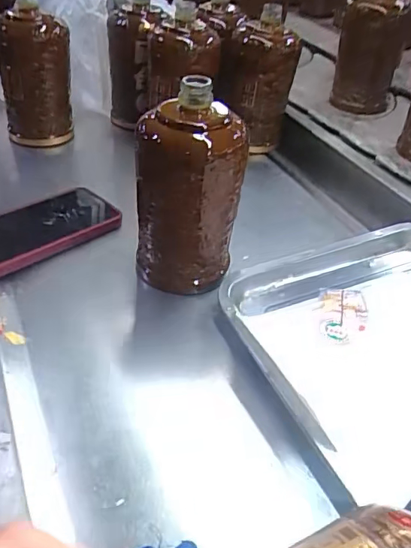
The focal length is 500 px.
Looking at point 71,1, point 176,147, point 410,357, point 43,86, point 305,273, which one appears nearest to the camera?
point 176,147

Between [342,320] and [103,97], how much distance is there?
50.6 centimetres

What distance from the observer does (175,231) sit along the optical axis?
430mm

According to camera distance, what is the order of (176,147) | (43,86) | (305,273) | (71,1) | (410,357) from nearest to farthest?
(176,147)
(410,357)
(305,273)
(43,86)
(71,1)

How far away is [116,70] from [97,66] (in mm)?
32

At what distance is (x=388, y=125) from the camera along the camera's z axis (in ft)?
2.576

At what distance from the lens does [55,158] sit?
69.8cm

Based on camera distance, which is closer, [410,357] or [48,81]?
[410,357]

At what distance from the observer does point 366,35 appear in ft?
2.363

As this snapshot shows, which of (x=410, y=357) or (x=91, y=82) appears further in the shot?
(x=91, y=82)

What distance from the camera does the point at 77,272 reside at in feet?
1.622

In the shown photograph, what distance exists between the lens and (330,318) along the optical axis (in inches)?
17.61

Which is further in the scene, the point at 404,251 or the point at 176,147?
the point at 404,251

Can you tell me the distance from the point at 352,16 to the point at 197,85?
0.449 metres

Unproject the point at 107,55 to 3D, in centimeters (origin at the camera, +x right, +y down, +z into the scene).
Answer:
(-14.2, -31.7, 72.0)

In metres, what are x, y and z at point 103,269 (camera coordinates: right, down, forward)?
(-0.103, -0.004, 0.499)

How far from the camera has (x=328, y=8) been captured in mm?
1283

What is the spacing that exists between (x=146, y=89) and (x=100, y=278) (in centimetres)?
34.5

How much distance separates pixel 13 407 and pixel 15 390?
0.055 ft

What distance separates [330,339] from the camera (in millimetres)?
435

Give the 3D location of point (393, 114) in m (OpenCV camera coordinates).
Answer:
(0.295, -0.252, 0.803)

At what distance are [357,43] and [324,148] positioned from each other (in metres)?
0.174

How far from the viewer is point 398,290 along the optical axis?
0.477m
